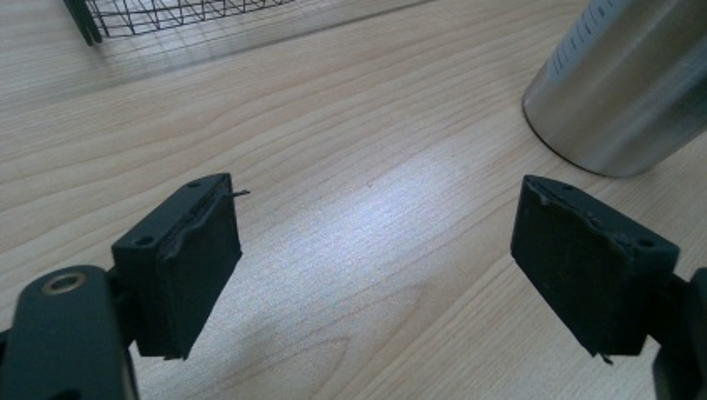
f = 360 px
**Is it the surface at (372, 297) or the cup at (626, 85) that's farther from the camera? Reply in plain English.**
Between the surface at (372, 297) and the cup at (626, 85), the more distant from the lens is the cup at (626, 85).

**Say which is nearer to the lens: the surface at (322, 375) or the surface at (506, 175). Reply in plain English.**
In the depth comparison of the surface at (322, 375) and the surface at (506, 175), the closer one is the surface at (322, 375).

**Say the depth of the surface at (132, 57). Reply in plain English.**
The range from the camera to the surface at (132, 57) is 19.8 cm.

